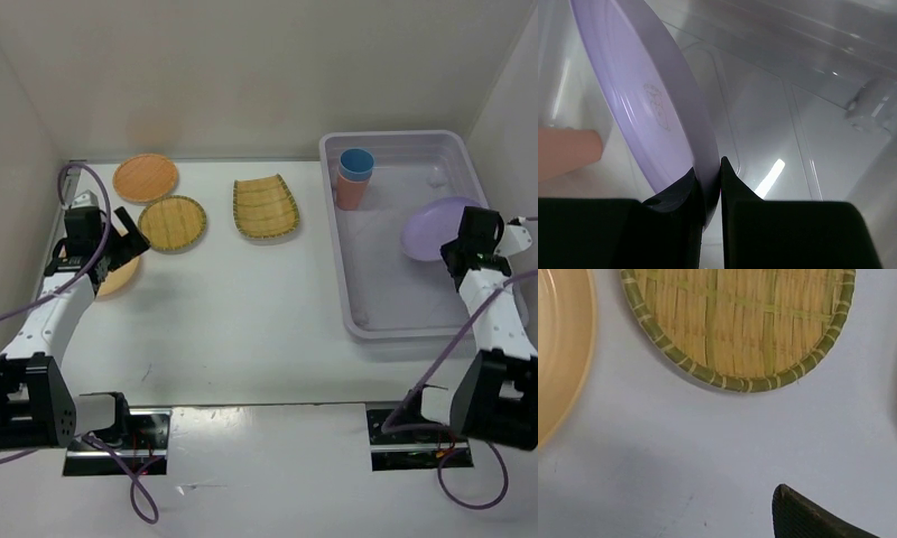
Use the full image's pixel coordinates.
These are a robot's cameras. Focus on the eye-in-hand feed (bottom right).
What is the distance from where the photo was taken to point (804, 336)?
322 millimetres

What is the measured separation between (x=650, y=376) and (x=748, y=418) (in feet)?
0.261

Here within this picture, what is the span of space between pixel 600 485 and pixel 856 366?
0.223 m

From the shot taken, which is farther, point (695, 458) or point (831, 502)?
point (831, 502)

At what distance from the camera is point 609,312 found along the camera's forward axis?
0.880 feet

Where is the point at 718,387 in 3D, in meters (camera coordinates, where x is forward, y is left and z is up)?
(0.280, 0.000, 0.010)

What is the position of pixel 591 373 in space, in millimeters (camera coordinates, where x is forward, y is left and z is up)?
(262, 77, 18)

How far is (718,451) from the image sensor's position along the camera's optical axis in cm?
30.4

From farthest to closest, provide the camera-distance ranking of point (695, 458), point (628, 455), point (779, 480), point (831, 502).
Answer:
point (831, 502)
point (779, 480)
point (695, 458)
point (628, 455)

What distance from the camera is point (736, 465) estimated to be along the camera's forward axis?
31.1cm

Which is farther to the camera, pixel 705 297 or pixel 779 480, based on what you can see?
pixel 779 480

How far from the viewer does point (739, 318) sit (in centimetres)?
30.3

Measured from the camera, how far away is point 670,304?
27.4 cm

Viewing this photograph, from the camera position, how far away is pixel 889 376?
1.257 ft

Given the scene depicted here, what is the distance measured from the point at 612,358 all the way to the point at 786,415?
0.451ft

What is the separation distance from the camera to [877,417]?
1.236ft

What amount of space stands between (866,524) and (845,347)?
0.147m
